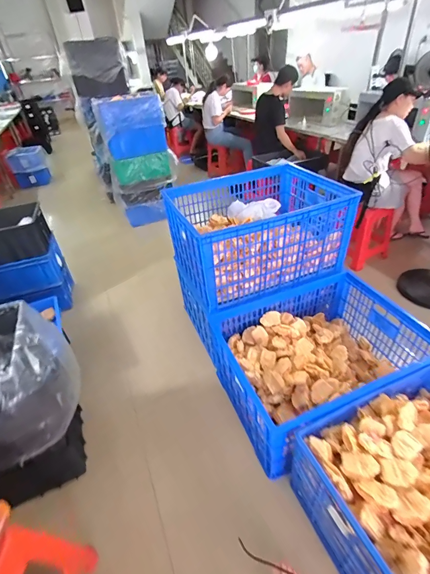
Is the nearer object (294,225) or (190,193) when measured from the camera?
(294,225)

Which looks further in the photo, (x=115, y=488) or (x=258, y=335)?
(x=258, y=335)

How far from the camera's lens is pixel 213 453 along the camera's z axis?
1.331 m

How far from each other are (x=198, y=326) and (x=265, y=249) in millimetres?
645

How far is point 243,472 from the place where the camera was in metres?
1.285

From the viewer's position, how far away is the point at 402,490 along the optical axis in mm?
868

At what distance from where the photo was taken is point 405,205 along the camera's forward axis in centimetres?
238.1

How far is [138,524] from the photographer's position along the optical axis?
1112mm

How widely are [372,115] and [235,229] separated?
1556 mm

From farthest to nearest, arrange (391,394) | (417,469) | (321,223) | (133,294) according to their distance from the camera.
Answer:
1. (133,294)
2. (321,223)
3. (391,394)
4. (417,469)

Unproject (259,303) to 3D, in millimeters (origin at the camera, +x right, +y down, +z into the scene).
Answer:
(227, 86, 1543)

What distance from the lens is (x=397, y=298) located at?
2.123m

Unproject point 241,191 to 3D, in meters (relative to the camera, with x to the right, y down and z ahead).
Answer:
(0.169, -0.598, 1.895)

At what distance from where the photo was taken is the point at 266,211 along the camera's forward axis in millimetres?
1802

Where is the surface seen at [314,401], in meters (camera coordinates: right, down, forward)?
(0.403, 0.465, 1.227)

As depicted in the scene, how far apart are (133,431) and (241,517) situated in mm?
567

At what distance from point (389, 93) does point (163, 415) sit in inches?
98.14

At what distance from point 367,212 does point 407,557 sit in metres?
1.947

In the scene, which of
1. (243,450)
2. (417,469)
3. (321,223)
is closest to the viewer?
(417,469)

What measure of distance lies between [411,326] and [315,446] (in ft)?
2.458

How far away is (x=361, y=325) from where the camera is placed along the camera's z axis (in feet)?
5.406

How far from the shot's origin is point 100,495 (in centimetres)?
115.6
